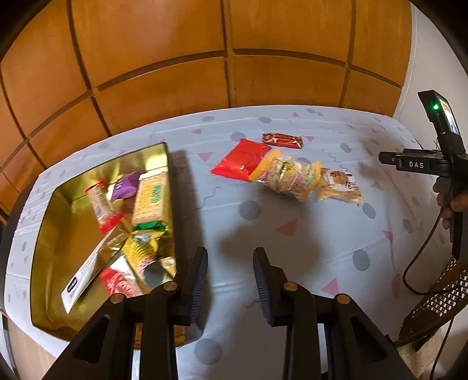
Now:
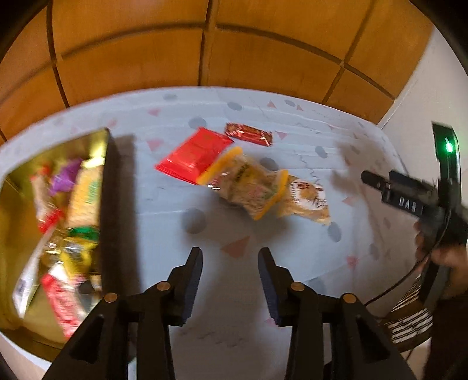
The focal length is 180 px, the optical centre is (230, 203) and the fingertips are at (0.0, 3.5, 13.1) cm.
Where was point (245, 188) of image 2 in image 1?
[289, 179]
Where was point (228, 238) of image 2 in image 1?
[279, 221]
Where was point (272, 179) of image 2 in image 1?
[309, 170]
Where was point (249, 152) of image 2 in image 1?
[286, 154]
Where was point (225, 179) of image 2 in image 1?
[271, 174]
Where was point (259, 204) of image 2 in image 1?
[302, 189]
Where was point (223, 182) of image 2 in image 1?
[270, 177]
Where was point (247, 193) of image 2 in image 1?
[291, 182]
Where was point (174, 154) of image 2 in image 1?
[224, 161]
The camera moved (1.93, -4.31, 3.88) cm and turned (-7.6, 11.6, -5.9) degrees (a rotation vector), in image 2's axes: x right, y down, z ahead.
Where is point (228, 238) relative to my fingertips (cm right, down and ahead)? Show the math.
Match in image 1: (279, 221)
Lens distortion: small
With the camera's turn undone = (279, 221) rotated by (7.6, -11.6, 5.9) degrees = (240, 200)
Disparity in y = 200 - 238 = -38 px
Pixels from centre = 200 - 203 = -3 px
Depth = (focal length · move down - pixels from centre · move ahead) / disparity = (180 · (-4.31) - (-3) · 3.88) / (-38) = (-775.8 - (-11.64)) / (-38) = -764.16 / (-38) = 20.1 cm
Right of the camera = (x - centre x) · depth / focal length = (228 - 230) · 20.1 / 180 = -0.2 cm
Down from the camera = (y - centre y) · depth / focal length = (238 - 203) · 20.1 / 180 = 3.9 cm
From the fingertips = (right, down, depth) - fingertips = (-0.2, 3.9, 20.1) - (0.0, 3.5, 13.1) = (-0.2, 0.4, 7.0) cm
If I closed now, would that point be between the fingertips? no
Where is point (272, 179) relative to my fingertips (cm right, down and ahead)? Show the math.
Match in image 1: (309, 170)
Lens distortion: too large to triangulate
Depth ≈ 21.5 cm
Right of the camera = (x - centre x) · depth / focal length = (272 - 230) · 21.5 / 180 = 5.0 cm
Down from the camera = (y - centre y) · depth / focal length = (179 - 203) · 21.5 / 180 = -2.9 cm
From the fingertips = (right, down, depth) - fingertips = (5.0, -2.9, 21.5) - (0.0, 3.5, 13.1) = (5.0, -6.4, 8.4) cm
If I closed now, would that point be between the fingertips? no
